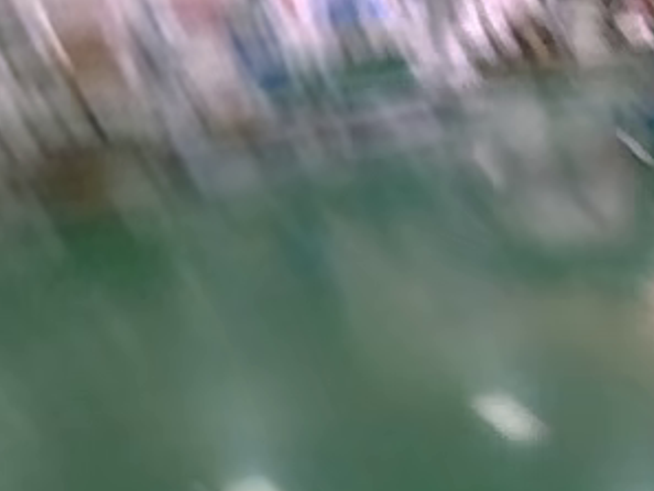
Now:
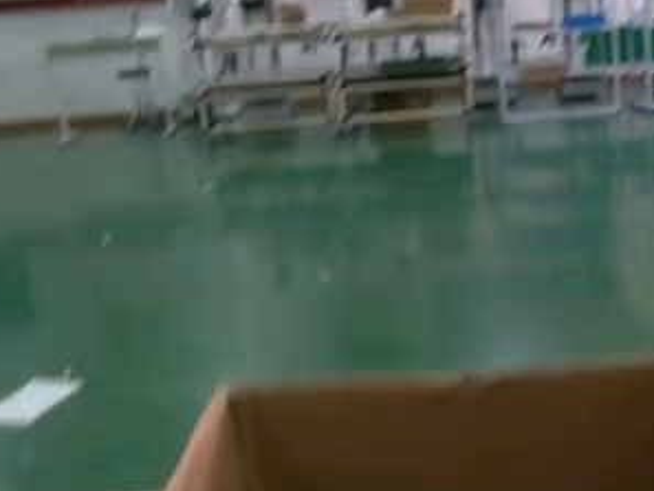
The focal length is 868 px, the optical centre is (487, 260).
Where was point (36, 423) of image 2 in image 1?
out of view
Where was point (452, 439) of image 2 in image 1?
out of view
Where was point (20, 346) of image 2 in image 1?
out of view
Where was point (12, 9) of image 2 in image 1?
out of view
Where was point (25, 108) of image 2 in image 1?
out of view
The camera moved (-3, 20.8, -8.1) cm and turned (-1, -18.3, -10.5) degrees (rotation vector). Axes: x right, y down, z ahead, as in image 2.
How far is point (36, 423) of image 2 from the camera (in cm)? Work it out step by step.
In image 1: out of view, so can't triangulate
Depth by eye ≈ 261.2 cm
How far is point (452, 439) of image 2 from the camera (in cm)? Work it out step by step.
In image 1: out of view, so can't triangulate
Depth by eye ≈ 45.2 cm
